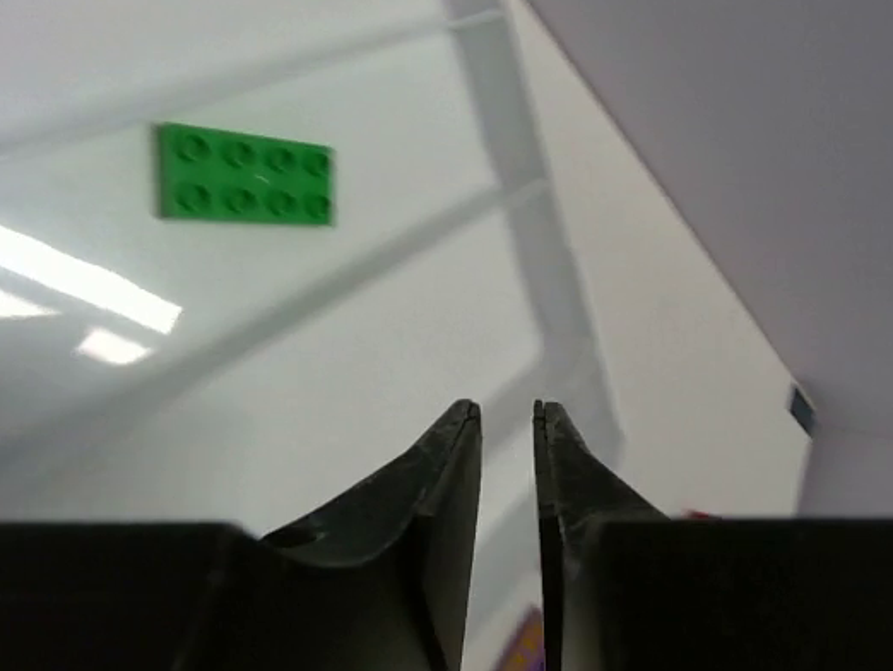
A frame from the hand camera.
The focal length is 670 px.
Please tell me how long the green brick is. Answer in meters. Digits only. 0.062
